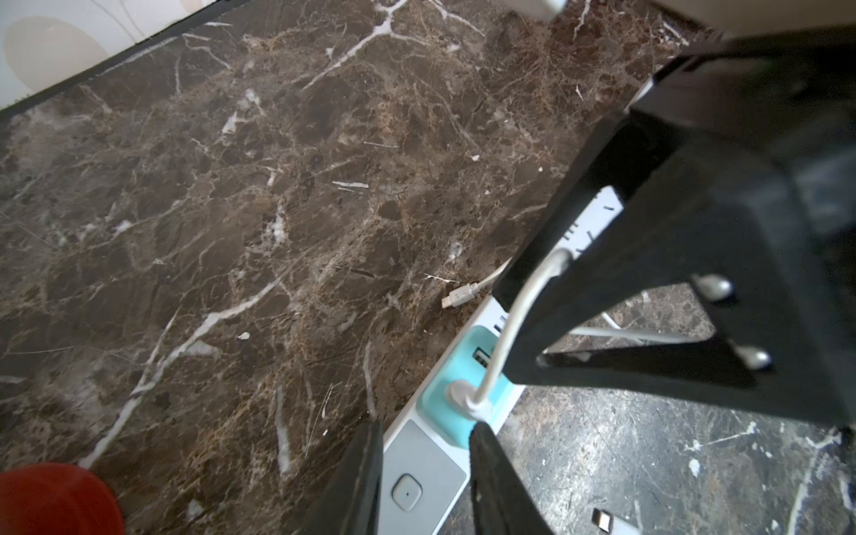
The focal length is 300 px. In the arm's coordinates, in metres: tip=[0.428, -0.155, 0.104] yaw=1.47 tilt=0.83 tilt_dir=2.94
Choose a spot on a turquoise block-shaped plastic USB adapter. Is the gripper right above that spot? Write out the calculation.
Turquoise block-shaped plastic USB adapter: at (468, 359)
Where the gripper would land: (410, 418)
Gap right in the image ~ 0.029 m
Gap up in the image ~ 0.026 m
Image right, in the arm's axes = (cos(yaw), sin(yaw)) = (cos(1.47), sin(1.47)) = (0.101, 0.995)
Image up, in the arm's axes = (-sin(yaw), cos(yaw)) = (-0.995, 0.101)
Move = gap right * image right + gap up * image up = 0.029 * (0.101, 0.995) + 0.026 * (-0.995, 0.101) = (-0.023, 0.031) m
Target = tip + move = (0.428, -0.155) + (-0.023, 0.031) = (0.405, -0.124) m
Length of the move = sqrt((-0.023)**2 + 0.031**2) = 0.039 m
Lined up (within 0.02 m)? 0.039 >= 0.02, so no
